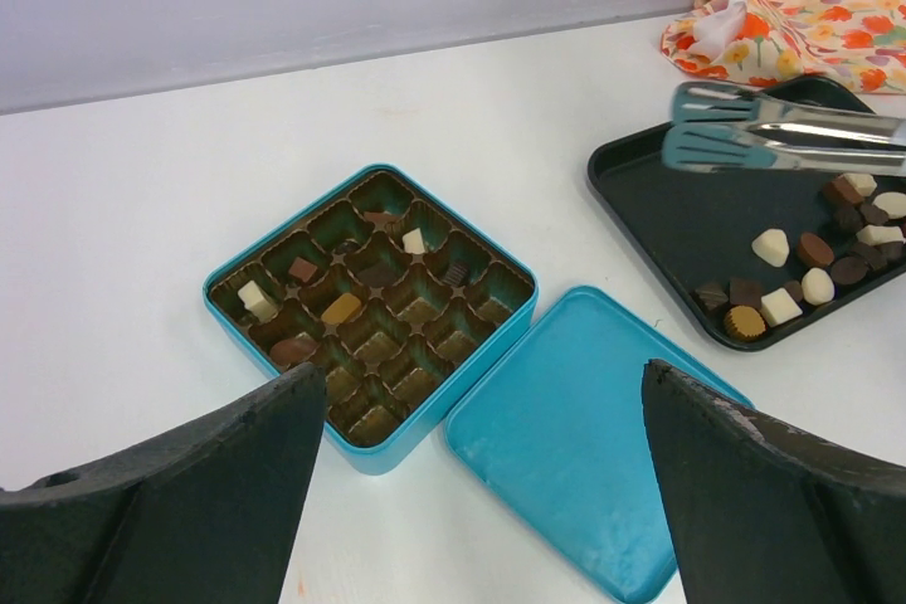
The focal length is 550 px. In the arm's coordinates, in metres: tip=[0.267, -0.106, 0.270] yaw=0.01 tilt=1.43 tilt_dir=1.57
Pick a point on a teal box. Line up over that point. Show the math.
Teal box: pixel (430, 330)
Where the gripper would land: (464, 529)
Gap right in the picture ≈ -0.029 m
Gap up in the picture ≈ 0.138 m
Picture right, in the arm's axes = (cos(yaw), sin(yaw)) = (cos(0.01), sin(0.01)) = (1.000, 0.010)
Picture up, in the arm's axes = (-sin(yaw), cos(yaw)) = (-0.010, 1.000)
Move = gap right * picture right + gap up * picture up = -0.029 * (1.000, 0.010) + 0.138 * (-0.010, 1.000) = (-0.030, 0.138) m
Target = tip + move = (0.267, -0.106) + (-0.030, 0.138) = (0.237, 0.032) m
Length of the move = sqrt((-0.030)^2 + 0.138^2) = 0.141 m
Already lined up (within 0.02 m)? 0.141 >= 0.02, so no
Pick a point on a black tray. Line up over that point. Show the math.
Black tray: pixel (693, 217)
Where the gripper would land: (464, 529)
Gap right in the picture ≈ 0.216 m
Gap up in the picture ≈ 0.278 m
Picture right, in the arm's axes = (cos(yaw), sin(yaw)) = (cos(0.01), sin(0.01)) = (1.000, 0.010)
Picture up, in the arm's axes = (-sin(yaw), cos(yaw)) = (-0.010, 1.000)
Move = gap right * picture right + gap up * picture up = 0.216 * (1.000, 0.010) + 0.278 * (-0.010, 1.000) = (0.213, 0.280) m
Target = tip + move = (0.267, -0.106) + (0.213, 0.280) = (0.480, 0.174) m
Length of the move = sqrt(0.213^2 + 0.280^2) = 0.352 m
Already lined up (within 0.02 m)? 0.352 >= 0.02, so no
